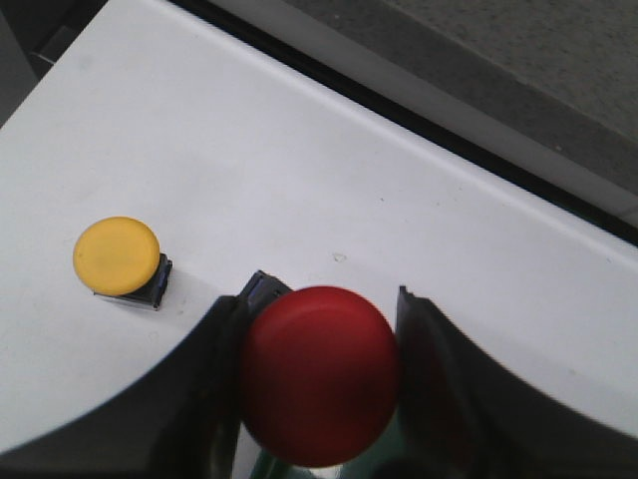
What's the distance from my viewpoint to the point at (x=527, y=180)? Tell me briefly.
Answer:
Depth: 37.3 centimeters.
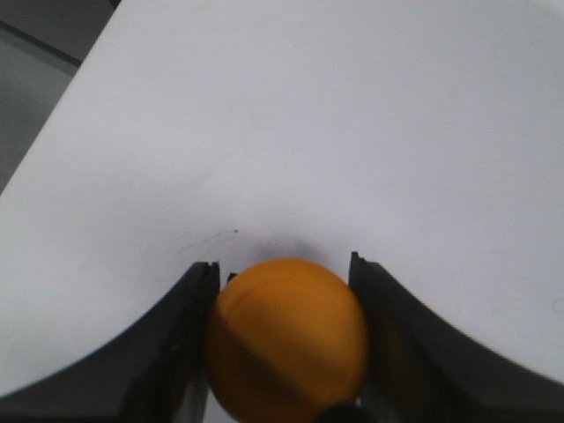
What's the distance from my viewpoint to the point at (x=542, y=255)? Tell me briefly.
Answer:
Depth: 18.3 centimeters.
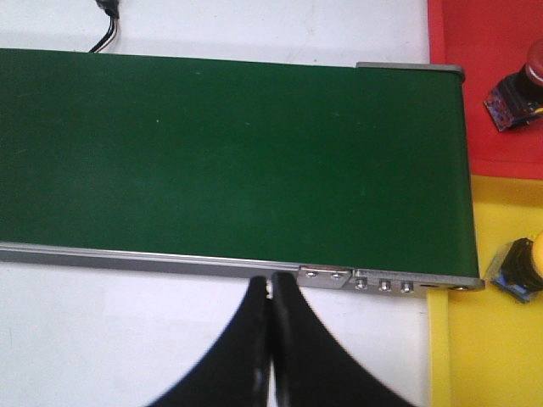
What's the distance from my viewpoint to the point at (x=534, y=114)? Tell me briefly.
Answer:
Depth: 33.4 centimeters.
